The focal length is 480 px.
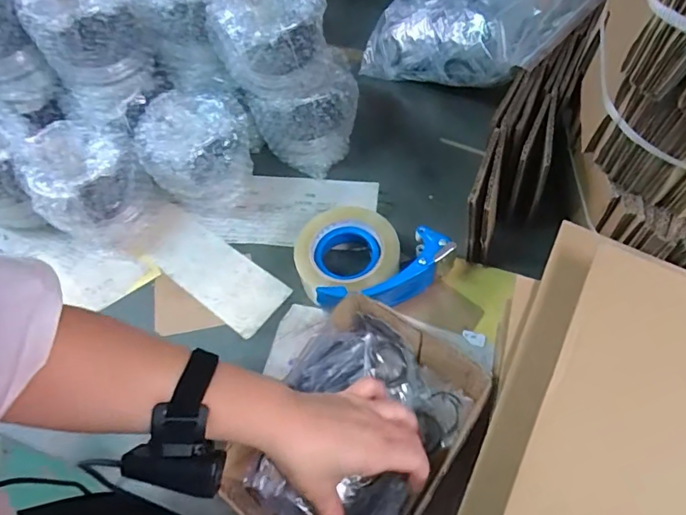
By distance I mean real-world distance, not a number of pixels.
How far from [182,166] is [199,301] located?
0.154 meters

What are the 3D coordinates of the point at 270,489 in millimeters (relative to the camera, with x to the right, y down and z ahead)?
(-65, 210, 441)

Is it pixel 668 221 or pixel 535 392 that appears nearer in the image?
pixel 535 392

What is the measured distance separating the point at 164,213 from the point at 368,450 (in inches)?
16.23

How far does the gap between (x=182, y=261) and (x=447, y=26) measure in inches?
18.00

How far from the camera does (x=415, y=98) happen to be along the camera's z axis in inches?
28.30

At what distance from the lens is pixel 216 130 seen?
554mm

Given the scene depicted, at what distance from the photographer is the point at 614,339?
1.290 ft

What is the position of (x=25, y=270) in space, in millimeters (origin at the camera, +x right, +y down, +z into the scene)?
(-190, 8, 305)

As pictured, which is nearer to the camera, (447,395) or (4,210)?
(447,395)

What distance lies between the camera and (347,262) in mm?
599

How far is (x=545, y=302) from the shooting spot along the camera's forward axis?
42.6 centimetres

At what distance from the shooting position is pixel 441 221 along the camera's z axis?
24.38 inches

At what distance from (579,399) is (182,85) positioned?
543 mm

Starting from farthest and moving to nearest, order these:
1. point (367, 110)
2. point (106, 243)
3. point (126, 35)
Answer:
1. point (367, 110)
2. point (106, 243)
3. point (126, 35)

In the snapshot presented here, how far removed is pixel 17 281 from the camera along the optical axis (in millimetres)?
293

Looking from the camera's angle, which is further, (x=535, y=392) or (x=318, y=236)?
(x=318, y=236)

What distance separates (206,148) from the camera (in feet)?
1.775

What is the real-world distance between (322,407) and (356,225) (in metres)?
0.225

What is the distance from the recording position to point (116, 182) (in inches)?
21.62

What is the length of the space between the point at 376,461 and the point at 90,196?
40.3cm

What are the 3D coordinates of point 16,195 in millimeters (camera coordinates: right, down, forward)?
(-364, -70, 569)

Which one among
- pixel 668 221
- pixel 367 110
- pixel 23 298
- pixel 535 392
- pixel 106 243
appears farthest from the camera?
pixel 367 110
